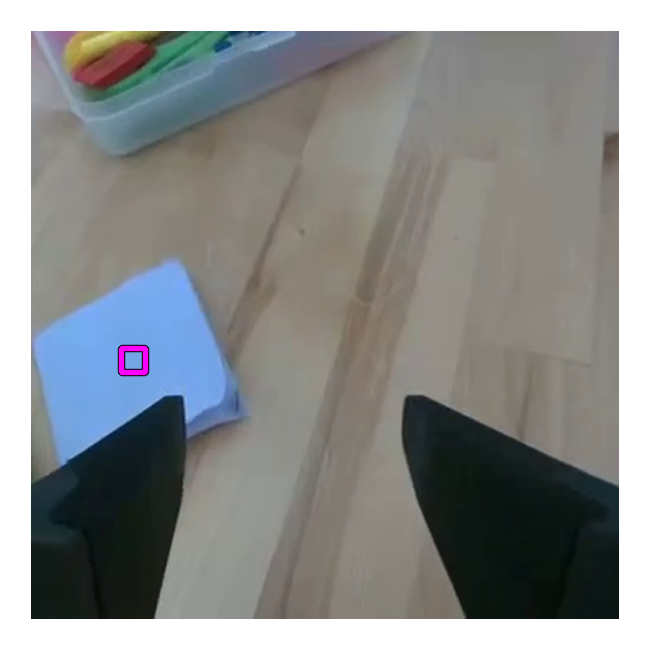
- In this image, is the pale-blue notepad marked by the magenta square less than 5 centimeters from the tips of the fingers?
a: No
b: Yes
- a
